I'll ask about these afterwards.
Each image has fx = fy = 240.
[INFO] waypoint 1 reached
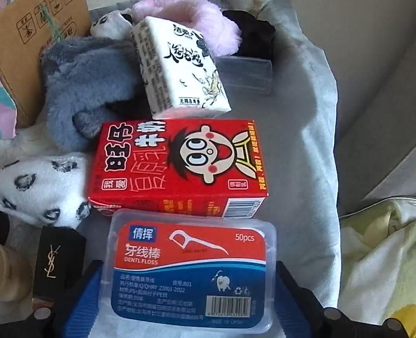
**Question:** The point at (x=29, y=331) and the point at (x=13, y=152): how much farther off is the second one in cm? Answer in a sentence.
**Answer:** Seen from the camera, the point at (x=13, y=152) lies further off than the point at (x=29, y=331) by about 9.8 centimetres.

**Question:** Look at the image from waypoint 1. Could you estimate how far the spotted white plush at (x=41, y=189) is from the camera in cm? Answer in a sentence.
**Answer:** The estimated depth of the spotted white plush at (x=41, y=189) from the camera is 10.6 centimetres.

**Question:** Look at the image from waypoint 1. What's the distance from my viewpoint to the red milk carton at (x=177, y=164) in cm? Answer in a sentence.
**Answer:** Seen from the camera, the red milk carton at (x=177, y=164) lies at a depth of 11.9 centimetres.

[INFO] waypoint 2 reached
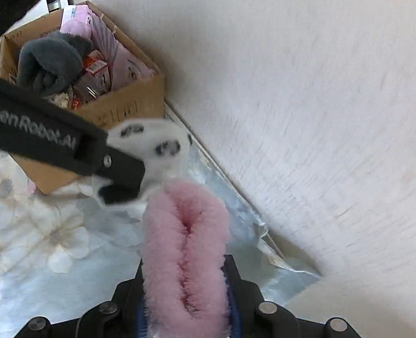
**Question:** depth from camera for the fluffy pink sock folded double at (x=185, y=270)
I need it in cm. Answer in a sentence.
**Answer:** In camera coordinates, the fluffy pink sock folded double at (x=185, y=270) has a depth of 8.7 centimetres.

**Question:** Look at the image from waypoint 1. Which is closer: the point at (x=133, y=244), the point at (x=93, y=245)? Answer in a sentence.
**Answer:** Of the point at (x=133, y=244) and the point at (x=93, y=245), nearest the camera position is the point at (x=133, y=244).

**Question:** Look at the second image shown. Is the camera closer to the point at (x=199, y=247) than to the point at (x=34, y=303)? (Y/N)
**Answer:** Y

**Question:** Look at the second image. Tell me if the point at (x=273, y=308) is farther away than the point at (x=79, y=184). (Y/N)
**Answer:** N

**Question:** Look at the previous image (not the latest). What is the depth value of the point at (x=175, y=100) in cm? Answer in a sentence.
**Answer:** The point at (x=175, y=100) sits 11.6 centimetres from the camera.

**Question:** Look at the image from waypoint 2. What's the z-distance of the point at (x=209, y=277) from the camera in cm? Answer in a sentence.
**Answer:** The range from the camera to the point at (x=209, y=277) is 8.4 centimetres.

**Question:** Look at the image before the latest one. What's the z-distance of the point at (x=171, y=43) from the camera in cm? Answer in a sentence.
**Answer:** From the lens, the point at (x=171, y=43) is about 11.9 centimetres away.

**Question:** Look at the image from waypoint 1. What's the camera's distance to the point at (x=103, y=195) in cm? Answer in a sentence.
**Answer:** The depth of the point at (x=103, y=195) is 10.8 centimetres.

